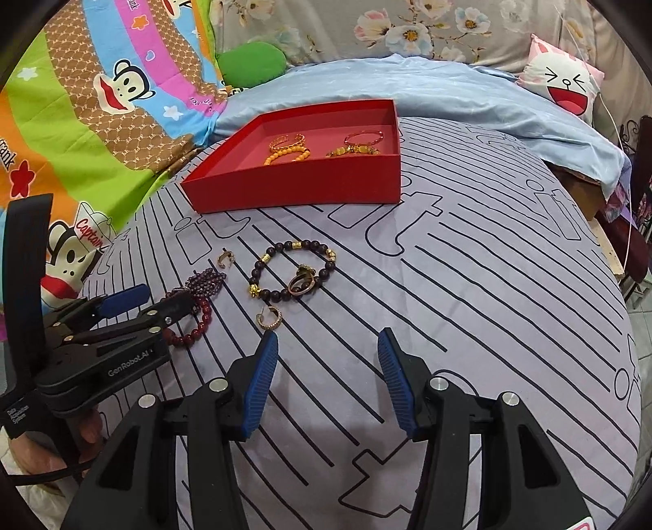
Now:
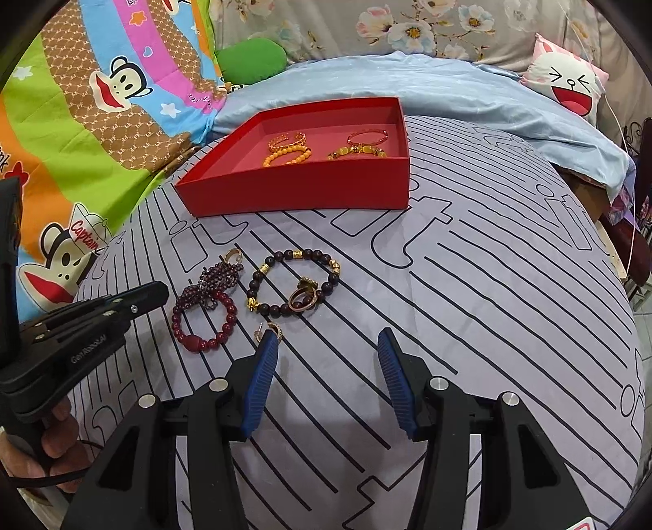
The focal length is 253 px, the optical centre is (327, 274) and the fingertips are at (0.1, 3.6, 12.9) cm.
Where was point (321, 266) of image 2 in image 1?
[318, 255]
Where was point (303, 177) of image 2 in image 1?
[302, 174]
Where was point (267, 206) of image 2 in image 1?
[268, 202]
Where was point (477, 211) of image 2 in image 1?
[467, 205]
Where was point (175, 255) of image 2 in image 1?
[180, 249]
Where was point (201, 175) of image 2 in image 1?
[205, 173]
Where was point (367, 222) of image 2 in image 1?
[362, 215]
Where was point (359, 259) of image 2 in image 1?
[354, 249]
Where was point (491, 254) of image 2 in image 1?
[479, 243]
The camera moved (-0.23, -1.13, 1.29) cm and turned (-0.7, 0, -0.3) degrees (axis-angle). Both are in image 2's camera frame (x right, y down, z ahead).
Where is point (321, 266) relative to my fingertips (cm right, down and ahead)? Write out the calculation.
Same point in image 1: (318, 255)
Lens distortion: small
Corrected for the turn = (318, 255) rotated by (0.7, 0, 0.3) degrees = (318, 252)
Parallax in y = 252 - 266 = -14 px
Pixels from centre = 252 - 274 = -22 px
Depth = (focal length × move down - pixels from centre × move ahead) / parallax = (253 × (-1.13) - (-22) × 1.29) / (-14) = (-285.89 - (-28.38)) / (-14) = -257.51 / (-14) = 18.4 cm
Right of the camera = (x - centre x) × depth / focal length = (321 - 327) × 18.4 / 253 = -0.4 cm
Down from the camera = (y - centre y) × depth / focal length = (266 - 274) × 18.4 / 253 = -0.6 cm
Offset = (right, down, depth) - fingertips = (-0.4, -0.6, 18.4) - (0.1, 3.6, 12.9) = (-0.5, -4.2, 5.5) cm
Between the fingers? no
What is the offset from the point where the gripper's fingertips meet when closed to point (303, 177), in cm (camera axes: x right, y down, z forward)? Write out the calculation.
Same point in image 1: (302, 174)
Lens distortion: small
Corrected for the turn = (302, 174) rotated by (0.7, 0, 0.3) degrees = (302, 170)
Parallax in y = 170 - 177 = -7 px, too small to triangulate
Depth by eye ≈ 20.0 cm
Right of the camera ≈ -2.0 cm
Down from the camera ≈ -8.1 cm
Offset = (right, down, depth) - fingertips = (-2.0, -8.1, 20.0) - (0.1, 3.6, 12.9) = (-2.1, -11.7, 7.1) cm
Between the fingers? no
